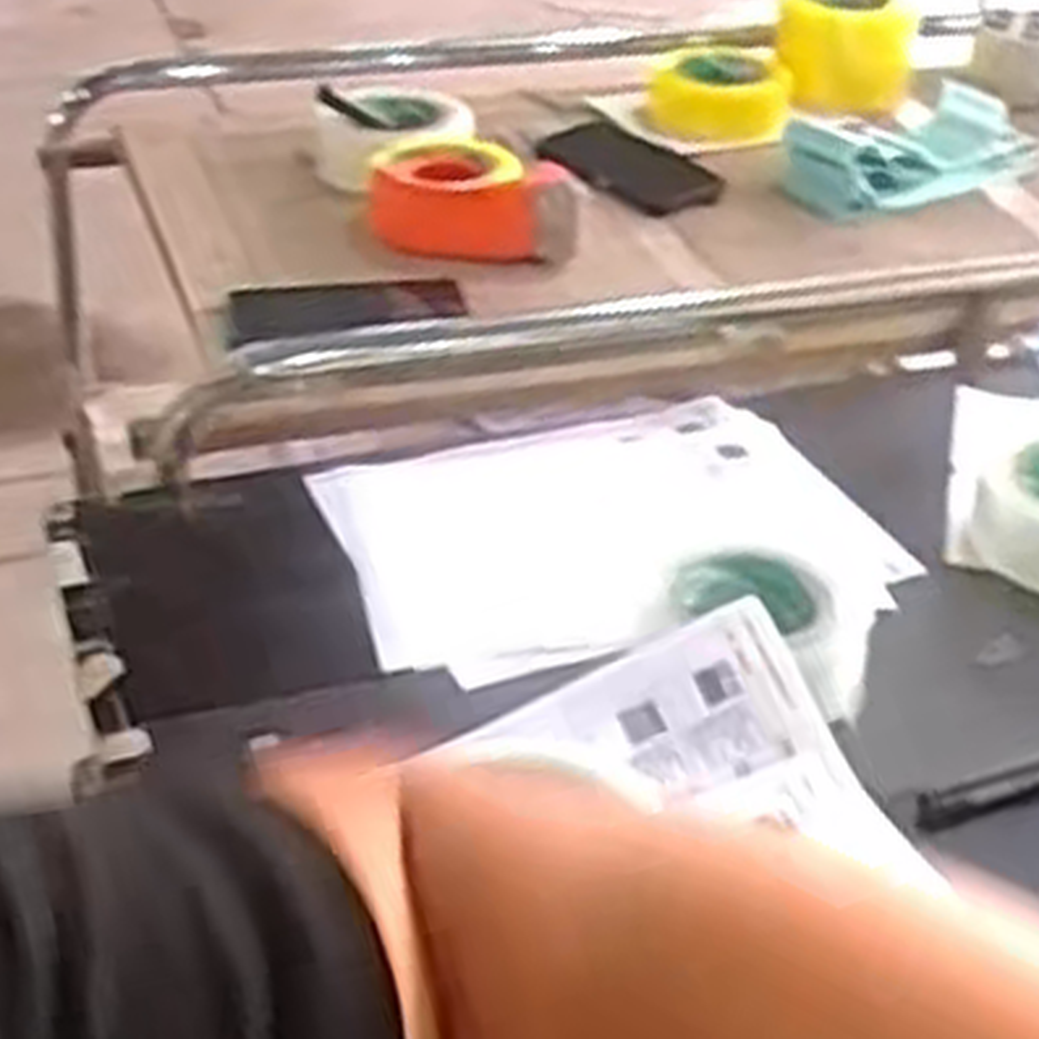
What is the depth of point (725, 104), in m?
1.611
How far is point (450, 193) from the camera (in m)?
1.413
